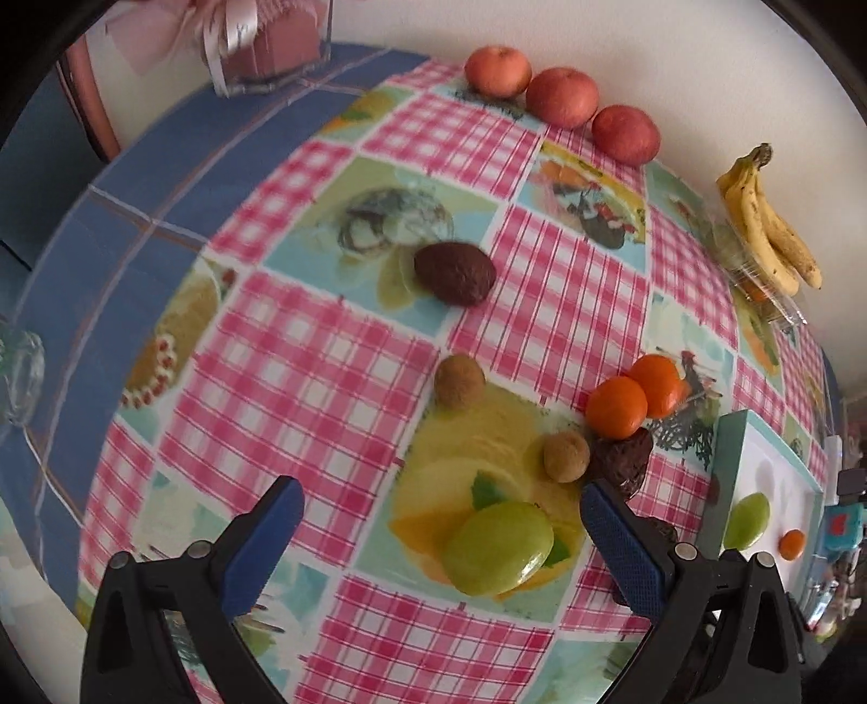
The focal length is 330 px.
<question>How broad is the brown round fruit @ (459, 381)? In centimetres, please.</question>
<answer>2.3 centimeters.</answer>
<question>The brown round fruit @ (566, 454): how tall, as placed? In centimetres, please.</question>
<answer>1.9 centimeters.</answer>
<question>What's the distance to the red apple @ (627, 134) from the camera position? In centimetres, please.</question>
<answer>22.4 centimeters.</answer>
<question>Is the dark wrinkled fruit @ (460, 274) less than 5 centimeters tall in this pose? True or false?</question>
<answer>True.</answer>
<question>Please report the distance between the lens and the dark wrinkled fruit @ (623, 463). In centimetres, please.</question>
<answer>14.5 centimeters.</answer>
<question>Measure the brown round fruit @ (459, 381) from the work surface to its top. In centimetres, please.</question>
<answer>2.2 centimeters.</answer>
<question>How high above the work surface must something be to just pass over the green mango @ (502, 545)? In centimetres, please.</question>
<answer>3.3 centimeters.</answer>
